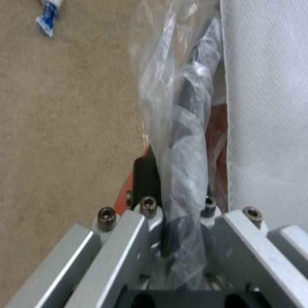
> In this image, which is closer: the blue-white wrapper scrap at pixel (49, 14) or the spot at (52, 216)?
Comparing the blue-white wrapper scrap at pixel (49, 14) with the spot at (52, 216), the nearer to the camera is the spot at (52, 216).
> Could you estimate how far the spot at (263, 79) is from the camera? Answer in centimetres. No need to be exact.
In camera coordinates, the spot at (263, 79) has a depth of 14 cm.
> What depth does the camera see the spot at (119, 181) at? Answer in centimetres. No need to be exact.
The estimated depth of the spot at (119, 181) from the camera is 47 cm.
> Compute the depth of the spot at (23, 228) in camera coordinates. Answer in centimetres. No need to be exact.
The spot at (23, 228) appears at a camera distance of 39 cm.
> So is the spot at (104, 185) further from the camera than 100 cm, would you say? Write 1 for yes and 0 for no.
0
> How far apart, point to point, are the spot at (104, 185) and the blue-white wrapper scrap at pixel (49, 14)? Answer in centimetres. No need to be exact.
As the crow flies, the spot at (104, 185) to the blue-white wrapper scrap at pixel (49, 14) is 38 cm.
